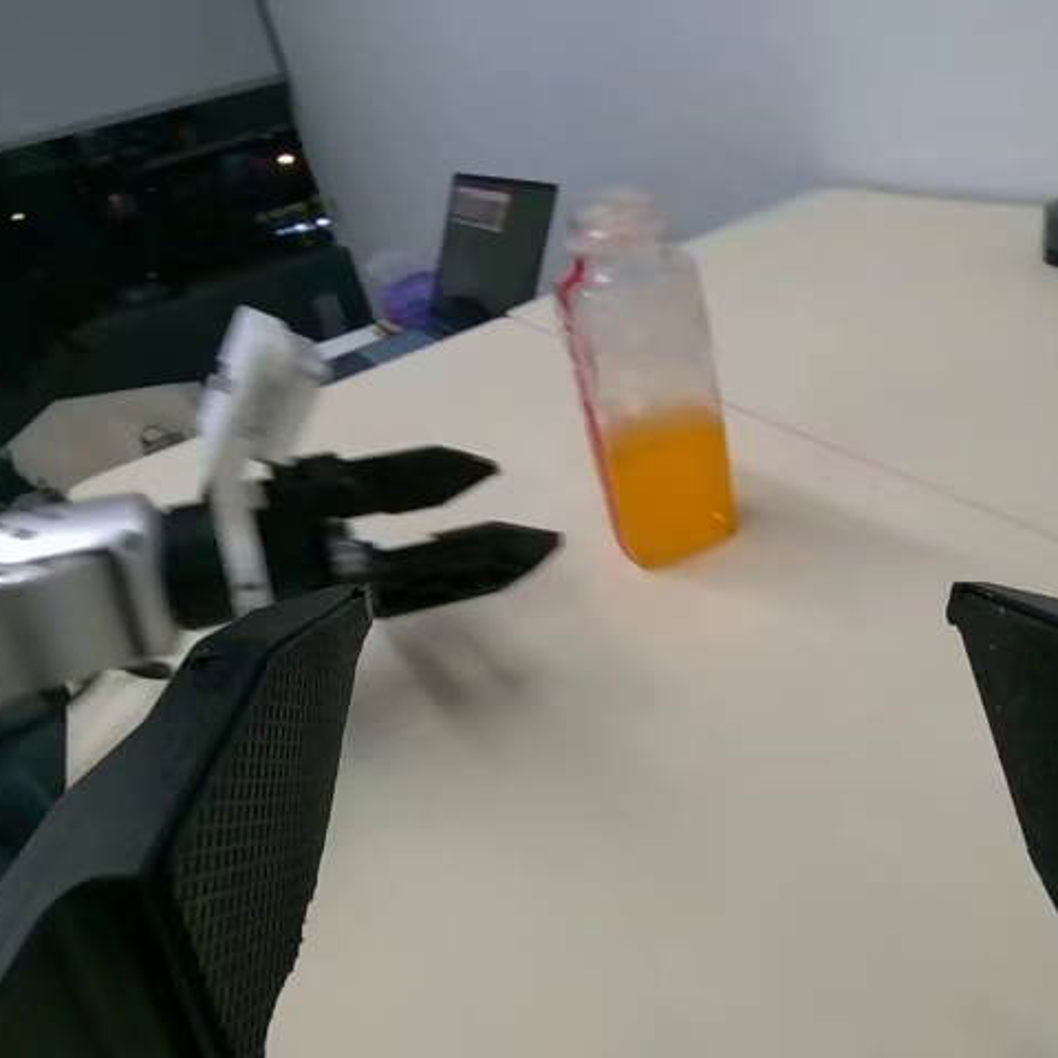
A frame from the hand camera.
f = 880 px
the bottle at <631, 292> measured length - 0.157 metres
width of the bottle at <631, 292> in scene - 0.057 metres
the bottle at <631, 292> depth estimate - 0.346 metres
